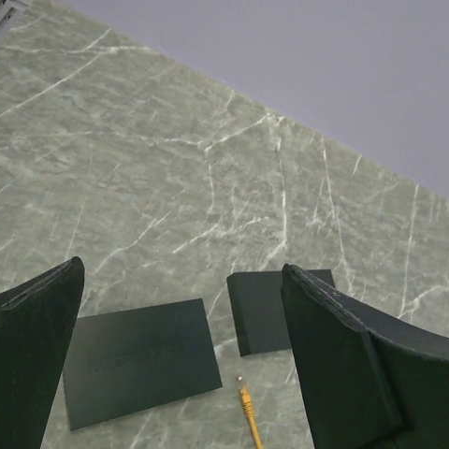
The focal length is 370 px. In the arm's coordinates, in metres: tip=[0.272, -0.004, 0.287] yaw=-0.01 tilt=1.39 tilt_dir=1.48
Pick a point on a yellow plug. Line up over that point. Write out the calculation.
Yellow plug: at (246, 398)
Going straight down, the gripper lands at: (87, 356)
Offset right in the image ≈ 0.184 m
Offset up in the image ≈ -0.030 m
Image right, in the arm's axes = (cos(yaw), sin(yaw)) = (cos(-0.01), sin(-0.01)) = (1.000, -0.010)
Image up, in the arm's axes = (-sin(yaw), cos(yaw)) = (0.010, 1.000)
Move = offset right × image right + offset up × image up = 0.184 × (1.000, -0.010) + (-0.030) × (0.010, 1.000) = (0.184, -0.032) m
New position = tip + move = (0.272, -0.004) + (0.184, -0.032) = (0.456, -0.036) m
Length of the move = √(0.184² + (-0.032)²) = 0.187 m
Lined up before the move (within 0.02 m)? 0.187 ≥ 0.02, so no
